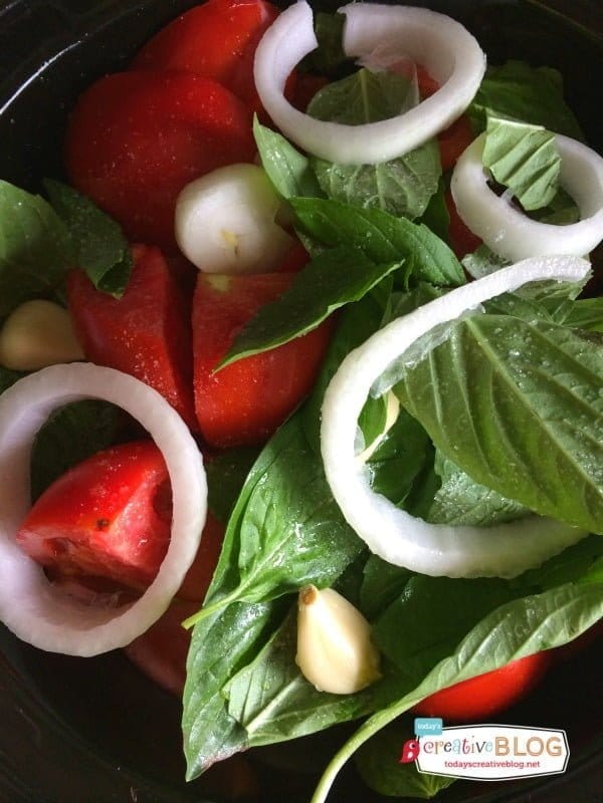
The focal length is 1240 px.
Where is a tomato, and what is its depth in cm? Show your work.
Pixel: (152, 145)
Edge pixels: (75, 185), (236, 98)
Size in pixels = √((236 - 75)² + (185 - 98)²) = 183 px
True size ≈ 5.0 cm
Distance from the camera = focal length × true size / size in pixels = 1240 × 5.0 / 183 = 33.9 cm
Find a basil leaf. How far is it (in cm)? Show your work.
Pixel: (282, 527)
Edge pixels: (252, 601), (300, 417)
Size in pixels = √((300 - 252)² + (601 - 417)²) = 190 px
True size ≈ 4.8 cm
Distance from the camera = focal length × true size / size in pixels = 1240 × 4.8 / 190 = 31.3 cm
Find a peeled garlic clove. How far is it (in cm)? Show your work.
Pixel: (231, 222)
Edge pixels: (188, 184), (277, 264)
Size in pixels = √((277 - 188)² + (264 - 184)²) = 120 px
True size ≈ 3.2 cm
Distance from the camera = focal length × true size / size in pixels = 1240 × 3.2 / 120 = 33.1 cm
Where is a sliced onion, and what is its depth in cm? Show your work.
Pixel: (387, 516)
Edge pixels: (429, 573), (435, 299)
Size in pixels = √((435 - 429)² + (573 - 299)²) = 274 px
True size ≈ 6.9 cm
Distance from the camera = focal length × true size / size in pixels = 1240 × 6.9 / 274 = 31.2 cm
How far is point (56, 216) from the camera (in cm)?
33.7
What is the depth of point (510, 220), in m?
0.321
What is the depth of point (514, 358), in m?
0.306
